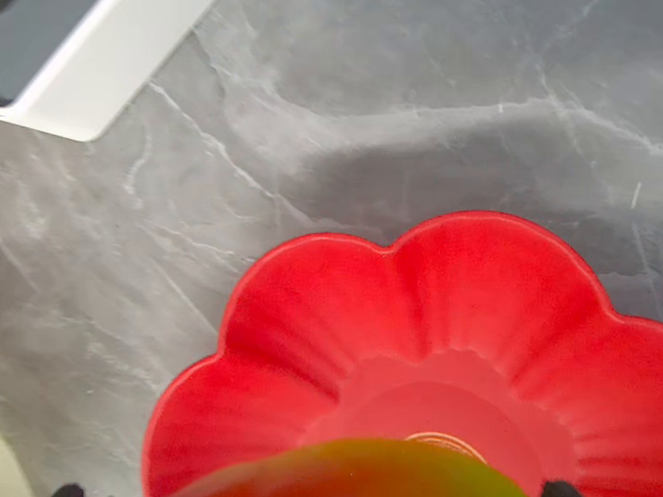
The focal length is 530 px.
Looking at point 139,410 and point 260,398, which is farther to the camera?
point 139,410

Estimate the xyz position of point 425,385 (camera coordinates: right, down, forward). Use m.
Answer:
(0.045, 0.061, 0.263)

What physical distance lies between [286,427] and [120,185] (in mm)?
160

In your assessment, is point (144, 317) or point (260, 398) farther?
point (144, 317)

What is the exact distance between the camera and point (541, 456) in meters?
0.251

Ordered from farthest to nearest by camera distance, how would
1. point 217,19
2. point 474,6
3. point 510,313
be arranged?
point 217,19 > point 474,6 > point 510,313

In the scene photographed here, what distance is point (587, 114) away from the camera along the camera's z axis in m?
0.248

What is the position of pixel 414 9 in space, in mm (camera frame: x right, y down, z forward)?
(42, -116, 269)

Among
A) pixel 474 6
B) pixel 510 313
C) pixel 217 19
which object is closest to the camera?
pixel 510 313

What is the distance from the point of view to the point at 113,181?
31.3 centimetres

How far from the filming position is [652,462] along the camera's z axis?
0.223 meters

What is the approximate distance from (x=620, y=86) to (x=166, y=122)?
23.8cm

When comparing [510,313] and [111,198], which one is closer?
[510,313]

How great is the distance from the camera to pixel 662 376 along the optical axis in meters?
0.206

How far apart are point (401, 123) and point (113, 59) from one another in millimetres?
154

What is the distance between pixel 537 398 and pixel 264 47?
21.7cm

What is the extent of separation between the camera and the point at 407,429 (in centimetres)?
26.5

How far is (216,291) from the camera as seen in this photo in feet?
0.969

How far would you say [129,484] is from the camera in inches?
12.13

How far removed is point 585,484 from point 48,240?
0.312 metres

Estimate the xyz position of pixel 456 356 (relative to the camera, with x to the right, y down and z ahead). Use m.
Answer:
(0.059, 0.047, 0.259)

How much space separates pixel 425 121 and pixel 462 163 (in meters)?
0.028

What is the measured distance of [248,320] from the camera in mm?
243
